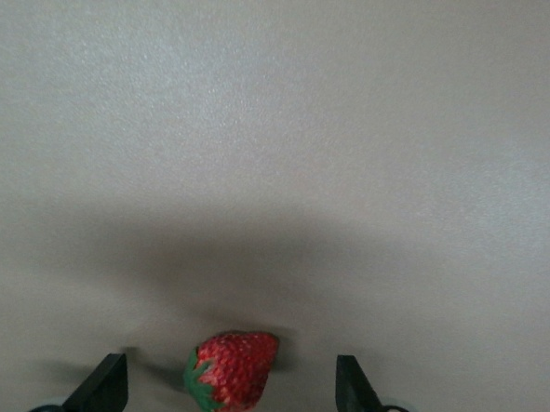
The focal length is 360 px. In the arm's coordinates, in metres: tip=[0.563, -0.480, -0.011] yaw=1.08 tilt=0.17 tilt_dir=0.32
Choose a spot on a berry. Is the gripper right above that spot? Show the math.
Berry: pixel (231, 371)
Spot straight below the gripper: (232, 363)
Offset right in the picture ~ -0.002 m
Offset up in the picture ~ 0.012 m (as if seen from straight overhead; perspective puts the point's pixel below the landing spot)
Picture right, in the arm's axes = (cos(yaw), sin(yaw)) = (cos(1.08), sin(1.08)) = (0.471, 0.882)
Picture up, in the arm's axes = (-sin(yaw), cos(yaw)) = (-0.882, 0.471)
Move = offset right * picture right + offset up * picture up = -0.002 * (0.471, 0.882) + 0.012 * (-0.882, 0.471) = (-0.012, 0.004) m
New position = tip + move = (0.563, -0.480) + (-0.012, 0.004) = (0.551, -0.476) m
Length of the move = sqrt((-0.012)**2 + 0.004**2) = 0.013 m
Lined up (within 0.02 m)? 0.013 < 0.02, so yes
